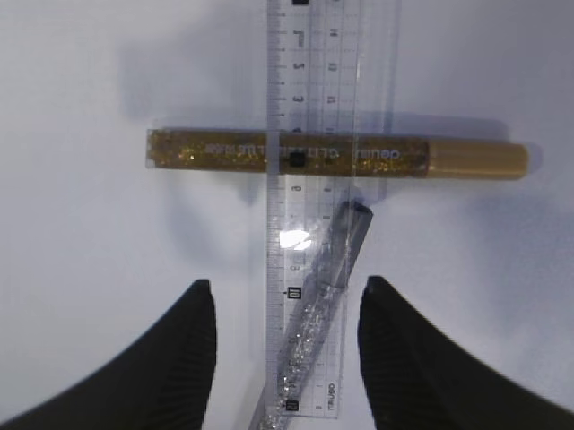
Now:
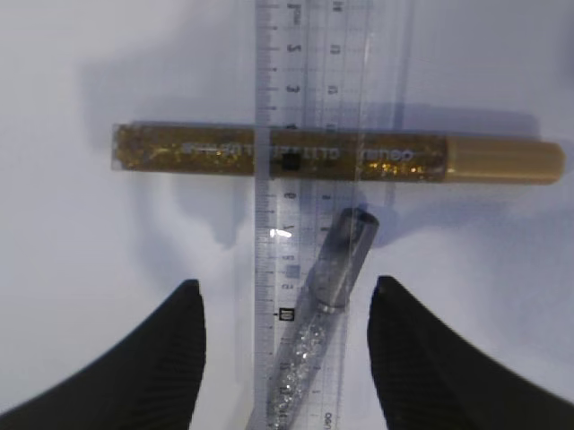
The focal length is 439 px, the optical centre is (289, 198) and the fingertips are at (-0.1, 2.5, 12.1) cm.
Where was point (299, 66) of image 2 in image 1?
[303, 81]
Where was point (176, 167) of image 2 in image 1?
[201, 166]
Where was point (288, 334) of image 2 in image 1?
[296, 311]
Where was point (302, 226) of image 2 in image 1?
[307, 215]
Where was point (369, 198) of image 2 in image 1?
[364, 192]
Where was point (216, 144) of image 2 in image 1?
[234, 145]
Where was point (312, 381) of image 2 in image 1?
[317, 354]
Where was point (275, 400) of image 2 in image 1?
[285, 372]
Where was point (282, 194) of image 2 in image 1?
[289, 187]
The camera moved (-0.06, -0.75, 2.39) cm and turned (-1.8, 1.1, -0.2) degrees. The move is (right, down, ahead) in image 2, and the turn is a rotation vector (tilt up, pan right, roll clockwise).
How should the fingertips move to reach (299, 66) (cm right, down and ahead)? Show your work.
Match in image 1: (303, 81)
Lens distortion: small
Corrected for the turn = (303, 81) rotated by (1.8, -1.1, 0.2) degrees = (295, 66)
Disparity in x = 295 - 299 = -4 px, too small to triangulate
Depth ≈ 11.7 cm
Right of the camera = (x - centre x) × depth / focal length = (299 - 289) × 11.7 / 439 = 0.3 cm
Down from the camera = (y - centre y) × depth / focal length = (66 - 198) × 11.7 / 439 = -3.5 cm
Offset = (right, down, depth) - fingertips = (0.3, -3.5, 11.7) - (-0.1, 2.5, 12.1) = (0.4, -6.0, -0.4) cm
Between the fingers? no
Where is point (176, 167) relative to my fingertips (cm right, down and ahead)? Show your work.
Match in image 1: (201, 166)
Lens distortion: small
Corrected for the turn = (201, 166) rotated by (1.8, -1.1, 0.2) degrees = (192, 152)
Disparity in x = 192 - 176 = 16 px
Pixels from centre = 192 - 289 = -97 px
Depth = (focal length × move right - pixels from centre × move ahead) / disparity = (439 × (-0.06) - (-97) × 2.39) / 16 = (-26.34 - (-231.83)) / 16 = 205.49 / 16 = 12.8 cm
Right of the camera = (x - centre x) × depth / focal length = (176 - 289) × 12.8 / 439 = -3.3 cm
Down from the camera = (y - centre y) × depth / focal length = (167 - 198) × 12.8 / 439 = -0.9 cm
Offset = (right, down, depth) - fingertips = (-3.3, -0.9, 12.8) - (-0.1, 2.5, 12.1) = (-3.2, -3.4, 0.7) cm
Between the fingers? no
